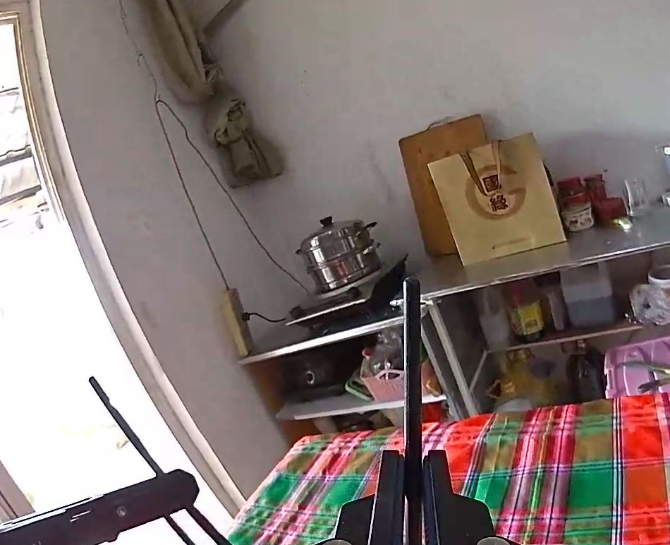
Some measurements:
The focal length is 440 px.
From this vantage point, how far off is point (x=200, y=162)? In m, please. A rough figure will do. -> Estimated at 1.6m.
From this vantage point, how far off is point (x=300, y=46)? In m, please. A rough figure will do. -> Estimated at 1.6m.
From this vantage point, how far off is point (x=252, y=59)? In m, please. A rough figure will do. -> Estimated at 1.7m.
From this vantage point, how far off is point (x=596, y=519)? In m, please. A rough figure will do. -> Estimated at 0.3m.
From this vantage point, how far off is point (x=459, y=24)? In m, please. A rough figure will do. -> Estimated at 1.3m.
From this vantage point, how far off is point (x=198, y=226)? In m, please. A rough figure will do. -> Estimated at 1.5m.
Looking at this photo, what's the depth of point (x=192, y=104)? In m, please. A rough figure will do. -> About 1.6m from the camera.
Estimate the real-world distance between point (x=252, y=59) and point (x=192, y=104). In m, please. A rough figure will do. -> Estimated: 0.3m.
